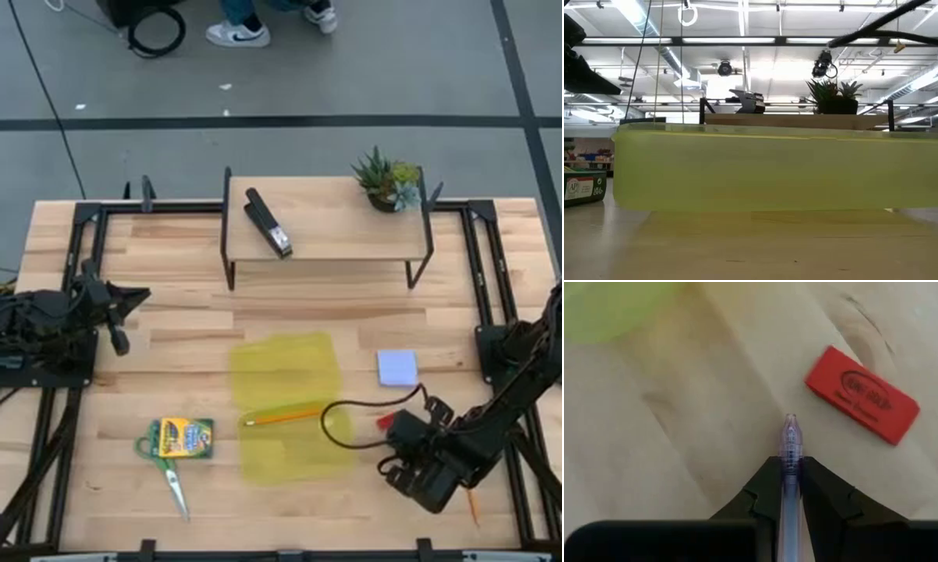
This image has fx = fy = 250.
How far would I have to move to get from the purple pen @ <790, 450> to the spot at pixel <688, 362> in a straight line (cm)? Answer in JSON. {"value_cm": 6.1}
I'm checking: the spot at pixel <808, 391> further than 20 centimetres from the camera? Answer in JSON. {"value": false}
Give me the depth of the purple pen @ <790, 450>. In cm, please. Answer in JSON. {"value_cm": 10.3}
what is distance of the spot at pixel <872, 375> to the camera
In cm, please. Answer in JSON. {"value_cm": 10.5}
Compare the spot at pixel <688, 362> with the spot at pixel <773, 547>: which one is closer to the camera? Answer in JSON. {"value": "spot at pixel <773, 547>"}
